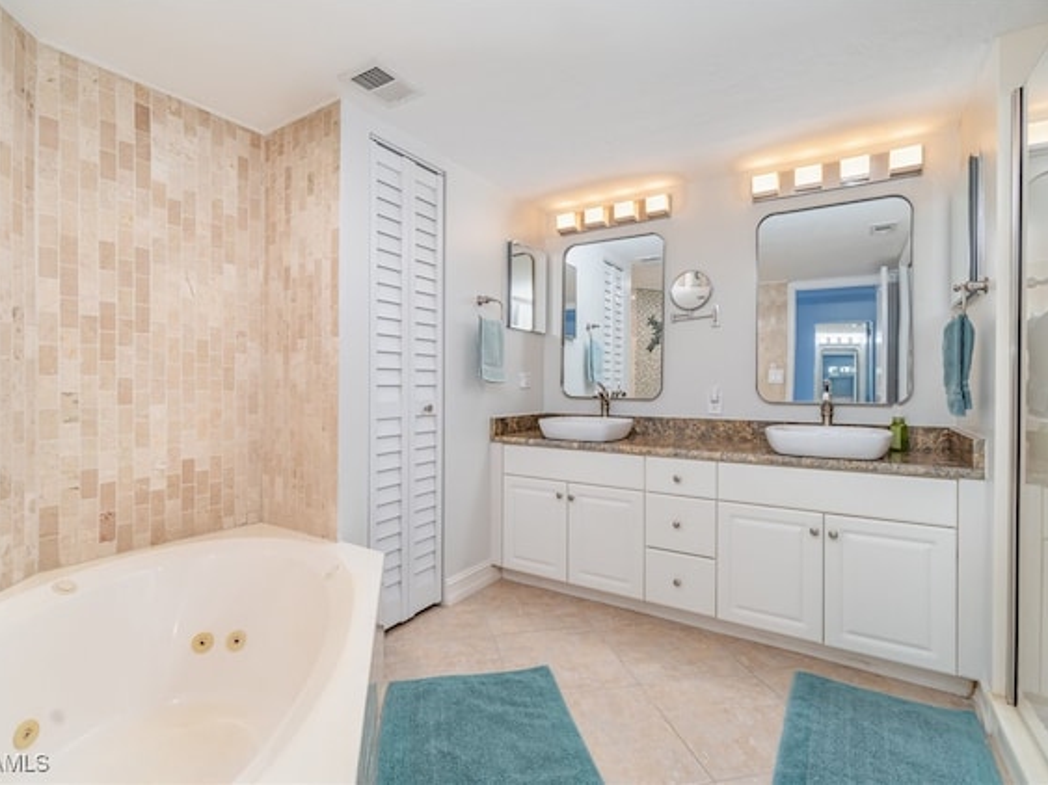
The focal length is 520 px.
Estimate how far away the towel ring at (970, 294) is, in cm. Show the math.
Edge pixels: (952, 307), (987, 278)
Physical size ~ 16.3 cm
Size in pixels = sqrt((987 - 952)**2 + (307 - 278)**2) = 45 px
Distance = focal length * physical size / size in pixels = 520 * 16.3 / 45 = 188.4 cm
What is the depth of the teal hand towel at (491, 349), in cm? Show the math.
Edge pixels: (491, 318), (491, 383)
Physical size ~ 33.6 cm
Size in pixels = 383 - 318 = 65 px
Distance = focal length * physical size / size in pixels = 520 * 33.6 / 65 = 268.8 cm
